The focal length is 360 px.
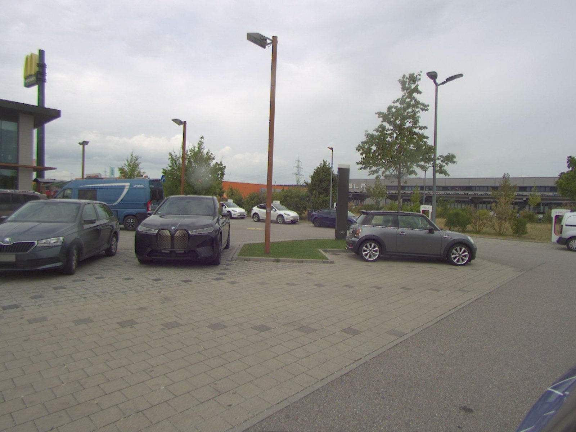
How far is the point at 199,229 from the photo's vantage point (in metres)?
8.09

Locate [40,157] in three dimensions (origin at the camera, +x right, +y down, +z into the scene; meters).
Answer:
(-33.05, -7.51, 46.13)

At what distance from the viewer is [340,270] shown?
8.45 metres

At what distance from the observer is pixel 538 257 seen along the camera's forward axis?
12.2 metres

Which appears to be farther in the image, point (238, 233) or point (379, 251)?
point (238, 233)

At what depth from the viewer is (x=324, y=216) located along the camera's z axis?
2670 cm

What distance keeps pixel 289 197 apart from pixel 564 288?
2808 centimetres

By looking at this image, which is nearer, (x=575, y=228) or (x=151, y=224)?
(x=151, y=224)

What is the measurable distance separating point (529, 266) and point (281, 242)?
7485 millimetres

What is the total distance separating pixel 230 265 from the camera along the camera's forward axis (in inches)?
338

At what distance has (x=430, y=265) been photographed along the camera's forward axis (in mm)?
9717

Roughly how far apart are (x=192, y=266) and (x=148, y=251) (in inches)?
40.3

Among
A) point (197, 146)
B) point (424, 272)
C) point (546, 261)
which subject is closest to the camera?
point (424, 272)

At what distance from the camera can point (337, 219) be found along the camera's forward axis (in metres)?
14.7

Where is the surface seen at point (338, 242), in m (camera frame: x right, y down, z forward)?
(1.88, 0.97, 13.59)

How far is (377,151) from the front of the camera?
1321cm

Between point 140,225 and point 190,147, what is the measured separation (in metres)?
14.4

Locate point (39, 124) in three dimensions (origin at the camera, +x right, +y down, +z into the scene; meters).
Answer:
(-26.72, -9.49, 37.16)

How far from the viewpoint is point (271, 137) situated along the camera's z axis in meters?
9.90

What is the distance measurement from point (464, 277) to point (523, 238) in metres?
15.4

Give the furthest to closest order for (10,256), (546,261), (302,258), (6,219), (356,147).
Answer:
(356,147) → (546,261) → (302,258) → (6,219) → (10,256)

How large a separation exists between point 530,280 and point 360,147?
735 centimetres

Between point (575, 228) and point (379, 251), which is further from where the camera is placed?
point (575, 228)
